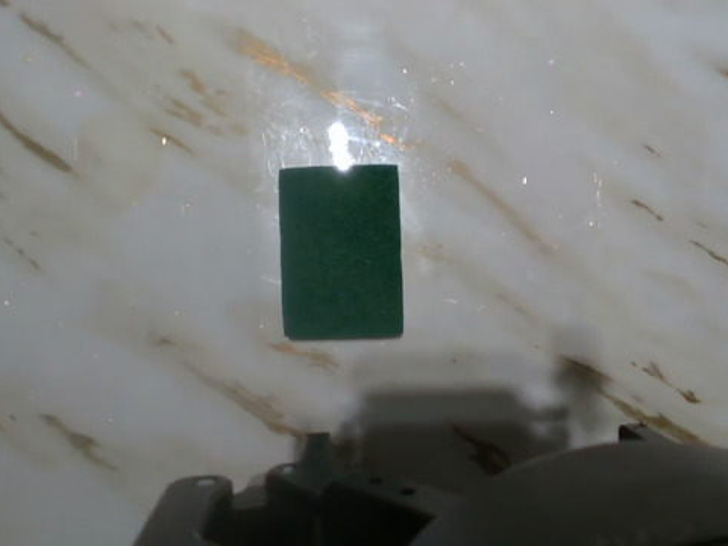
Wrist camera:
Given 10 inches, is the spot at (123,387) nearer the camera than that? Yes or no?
no
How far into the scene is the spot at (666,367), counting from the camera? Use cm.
42.9 centimeters
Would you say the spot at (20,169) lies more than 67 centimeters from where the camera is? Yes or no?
no
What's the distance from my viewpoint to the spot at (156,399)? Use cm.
42.6 centimeters
